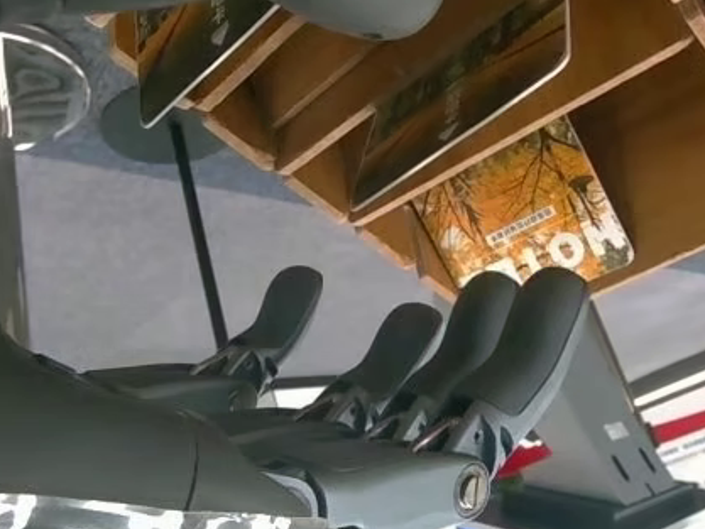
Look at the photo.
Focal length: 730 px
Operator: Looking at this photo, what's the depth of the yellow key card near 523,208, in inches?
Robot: 7.6 inches
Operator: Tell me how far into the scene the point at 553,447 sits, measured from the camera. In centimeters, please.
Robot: 123.8 centimeters
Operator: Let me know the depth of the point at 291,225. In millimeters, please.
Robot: 1948 millimeters
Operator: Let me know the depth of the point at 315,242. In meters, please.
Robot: 2.067 meters
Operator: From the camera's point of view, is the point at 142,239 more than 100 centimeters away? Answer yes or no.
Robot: Yes
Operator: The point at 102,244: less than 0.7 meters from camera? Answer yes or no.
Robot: No
